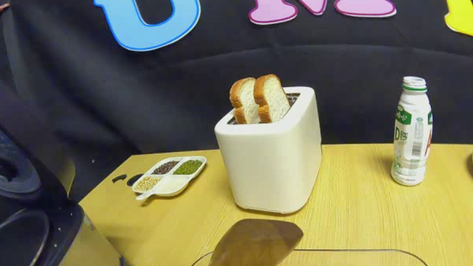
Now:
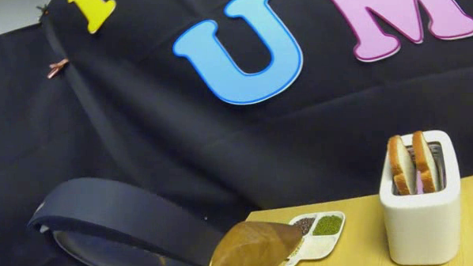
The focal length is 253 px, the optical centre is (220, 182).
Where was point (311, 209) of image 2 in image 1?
[181, 154]
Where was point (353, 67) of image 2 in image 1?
[246, 28]
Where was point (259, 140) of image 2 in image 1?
[145, 86]
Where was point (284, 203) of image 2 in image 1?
[161, 148]
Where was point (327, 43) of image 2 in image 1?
[227, 5]
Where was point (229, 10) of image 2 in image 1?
out of view
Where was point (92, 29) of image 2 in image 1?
out of view
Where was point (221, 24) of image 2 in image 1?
out of view
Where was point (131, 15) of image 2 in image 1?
out of view
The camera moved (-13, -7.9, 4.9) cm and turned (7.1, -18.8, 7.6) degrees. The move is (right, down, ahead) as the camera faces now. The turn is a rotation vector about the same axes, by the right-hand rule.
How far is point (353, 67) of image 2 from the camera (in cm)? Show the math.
Match in image 1: (246, 28)
Lens distortion: too large to triangulate
Estimated depth ≈ 46.9 cm
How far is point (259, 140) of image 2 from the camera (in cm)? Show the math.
Match in image 1: (145, 86)
Lens distortion: too large to triangulate
Estimated depth ≈ 69.4 cm
